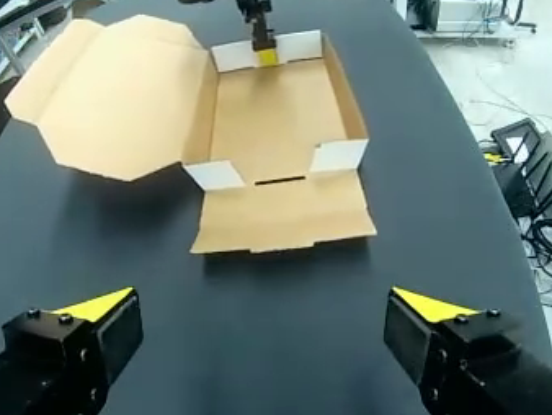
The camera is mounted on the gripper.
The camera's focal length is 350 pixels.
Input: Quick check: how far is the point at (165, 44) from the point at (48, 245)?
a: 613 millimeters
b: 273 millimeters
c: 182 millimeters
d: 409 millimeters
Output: b
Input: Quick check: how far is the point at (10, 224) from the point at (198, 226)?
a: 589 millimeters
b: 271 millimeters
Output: b
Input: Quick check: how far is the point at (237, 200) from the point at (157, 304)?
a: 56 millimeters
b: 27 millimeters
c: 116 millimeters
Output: c
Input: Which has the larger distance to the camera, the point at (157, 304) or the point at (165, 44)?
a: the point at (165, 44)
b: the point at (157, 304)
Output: a
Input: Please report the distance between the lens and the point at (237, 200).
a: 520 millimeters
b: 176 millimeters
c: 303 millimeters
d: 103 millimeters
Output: c
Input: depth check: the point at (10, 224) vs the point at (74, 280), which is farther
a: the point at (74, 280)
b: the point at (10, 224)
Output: b
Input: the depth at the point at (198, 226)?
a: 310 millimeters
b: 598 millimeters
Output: a
